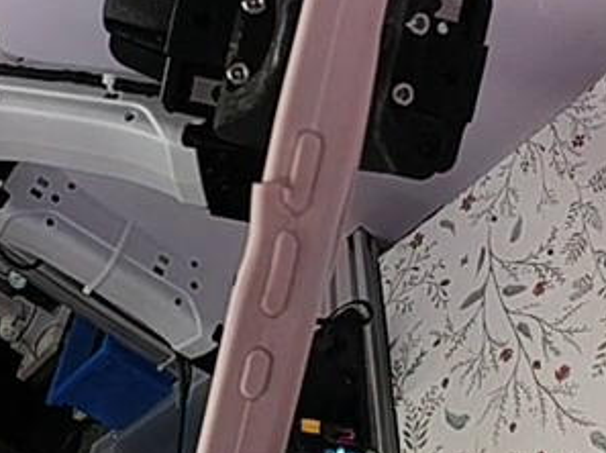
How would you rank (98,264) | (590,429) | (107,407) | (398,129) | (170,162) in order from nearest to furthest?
(398,129)
(170,162)
(590,429)
(98,264)
(107,407)

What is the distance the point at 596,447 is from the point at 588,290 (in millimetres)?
122

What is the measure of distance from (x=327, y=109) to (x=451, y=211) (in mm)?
575

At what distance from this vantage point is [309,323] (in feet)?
0.313

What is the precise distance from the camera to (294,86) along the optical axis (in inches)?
3.76

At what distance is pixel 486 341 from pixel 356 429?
128 millimetres

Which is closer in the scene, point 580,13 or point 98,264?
point 98,264

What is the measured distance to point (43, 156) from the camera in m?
0.383

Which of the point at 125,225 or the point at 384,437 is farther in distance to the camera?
the point at 384,437

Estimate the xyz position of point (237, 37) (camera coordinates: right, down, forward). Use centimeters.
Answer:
(-1.9, -5.4, 19.5)

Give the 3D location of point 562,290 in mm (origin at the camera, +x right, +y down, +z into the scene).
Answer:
(189, 49, 486)

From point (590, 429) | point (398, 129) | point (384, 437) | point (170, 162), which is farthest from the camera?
point (384, 437)

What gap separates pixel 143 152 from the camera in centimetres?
35.8

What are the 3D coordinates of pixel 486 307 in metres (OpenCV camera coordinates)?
(0.146, 0.065, 0.539)

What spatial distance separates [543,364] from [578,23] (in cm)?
35.0

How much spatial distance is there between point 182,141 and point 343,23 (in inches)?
10.02

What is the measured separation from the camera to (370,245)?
74.1 centimetres

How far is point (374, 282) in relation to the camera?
2.268 ft

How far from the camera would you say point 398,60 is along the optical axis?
0.197 metres

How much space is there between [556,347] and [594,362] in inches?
1.45

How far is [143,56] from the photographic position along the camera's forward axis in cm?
30.4

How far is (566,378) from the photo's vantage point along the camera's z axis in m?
0.436

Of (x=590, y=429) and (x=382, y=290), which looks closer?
(x=590, y=429)
